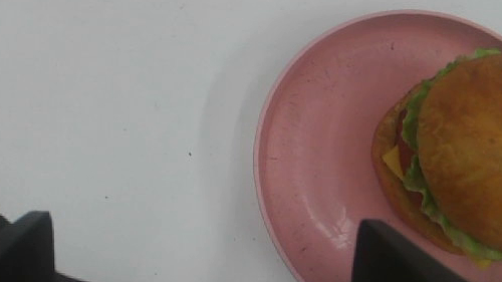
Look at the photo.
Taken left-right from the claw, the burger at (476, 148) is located 12.7 centimetres right.
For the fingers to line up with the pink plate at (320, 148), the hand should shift 7.4 centimetres right.
